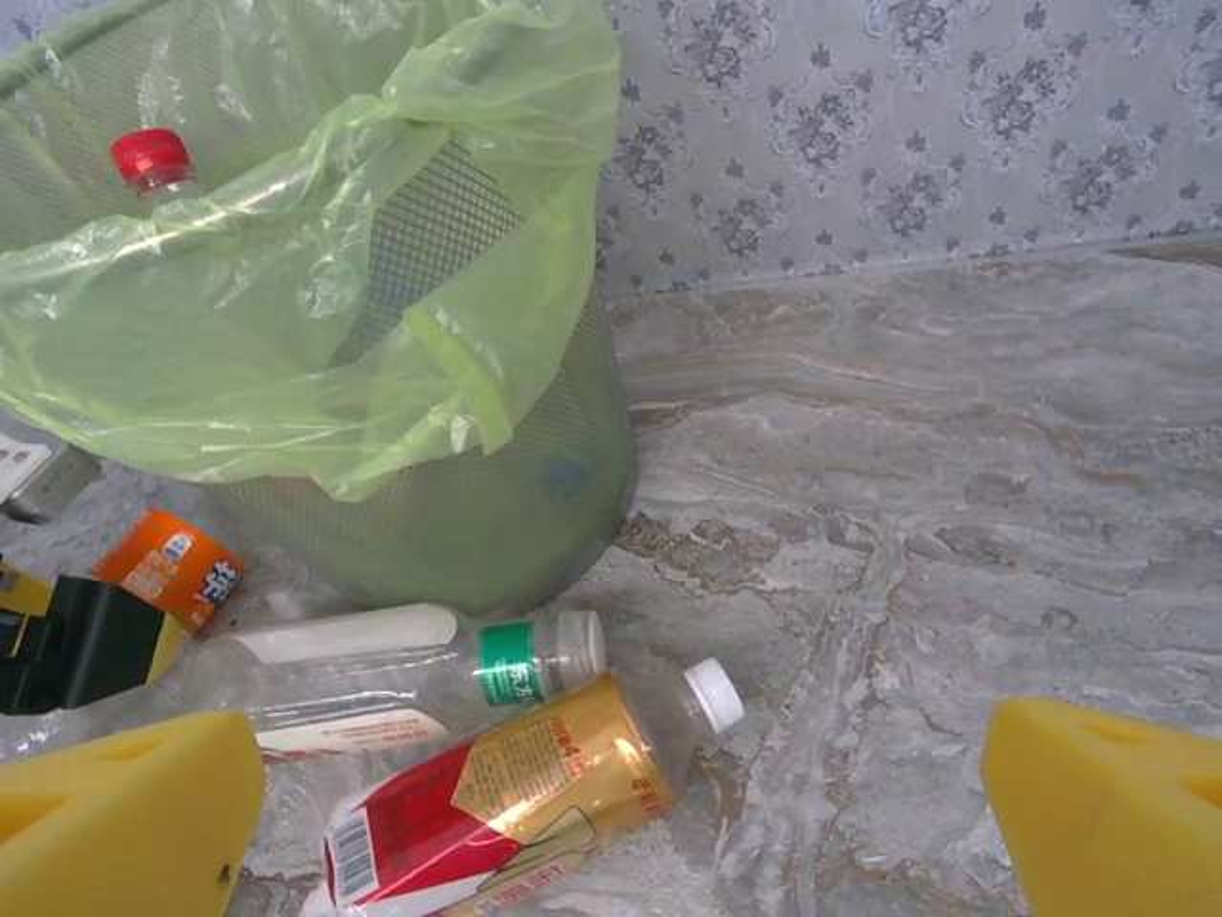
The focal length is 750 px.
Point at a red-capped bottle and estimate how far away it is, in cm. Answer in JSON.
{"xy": [149, 157], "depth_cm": 35.2}
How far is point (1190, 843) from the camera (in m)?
0.061
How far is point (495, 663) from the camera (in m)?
0.355
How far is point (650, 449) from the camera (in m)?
0.476
